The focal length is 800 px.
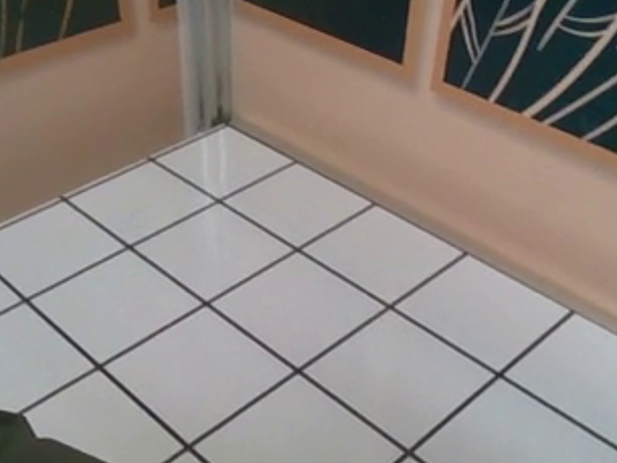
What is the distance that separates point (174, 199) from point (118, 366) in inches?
8.51

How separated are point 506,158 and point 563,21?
0.117m

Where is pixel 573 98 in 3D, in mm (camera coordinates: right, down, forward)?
(189, -94, 603)

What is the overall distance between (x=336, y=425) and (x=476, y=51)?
314mm

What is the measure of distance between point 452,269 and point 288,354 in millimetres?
168

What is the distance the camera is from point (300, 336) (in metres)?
0.587

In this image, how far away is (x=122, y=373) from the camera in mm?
550

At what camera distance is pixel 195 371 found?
555 mm

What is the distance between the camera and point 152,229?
69.1 centimetres

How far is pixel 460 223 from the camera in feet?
2.364

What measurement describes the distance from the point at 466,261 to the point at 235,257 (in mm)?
190

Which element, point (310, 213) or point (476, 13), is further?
point (310, 213)

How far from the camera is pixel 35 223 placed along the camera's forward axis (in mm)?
693

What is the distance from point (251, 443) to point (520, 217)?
308mm

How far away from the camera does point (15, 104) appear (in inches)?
28.77

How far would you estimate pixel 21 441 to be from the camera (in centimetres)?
12.5

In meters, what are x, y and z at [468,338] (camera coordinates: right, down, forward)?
(0.117, 0.080, 0.593)

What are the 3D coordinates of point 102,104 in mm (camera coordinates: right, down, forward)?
(-205, -125, 801)

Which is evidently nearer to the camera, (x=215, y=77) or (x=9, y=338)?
(x=9, y=338)

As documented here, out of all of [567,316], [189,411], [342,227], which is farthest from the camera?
[342,227]

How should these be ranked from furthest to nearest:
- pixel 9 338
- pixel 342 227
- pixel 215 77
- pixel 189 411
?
pixel 215 77 > pixel 342 227 > pixel 9 338 > pixel 189 411

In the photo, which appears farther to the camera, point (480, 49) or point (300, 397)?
point (480, 49)

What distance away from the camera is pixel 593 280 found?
0.647 meters
